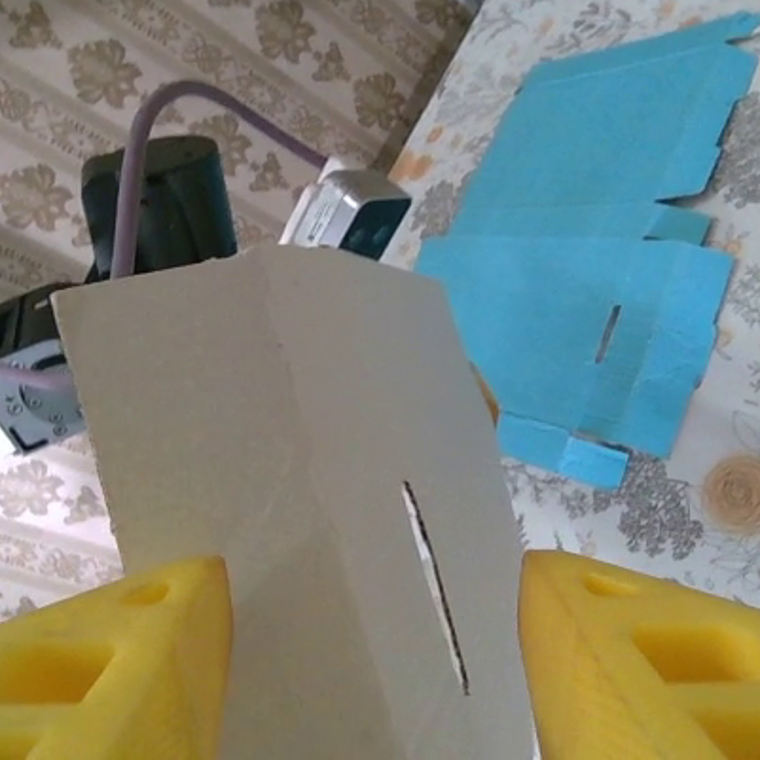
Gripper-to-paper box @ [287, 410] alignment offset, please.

left 14 mm, then up 1 mm

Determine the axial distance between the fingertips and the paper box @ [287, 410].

roughly 39 mm

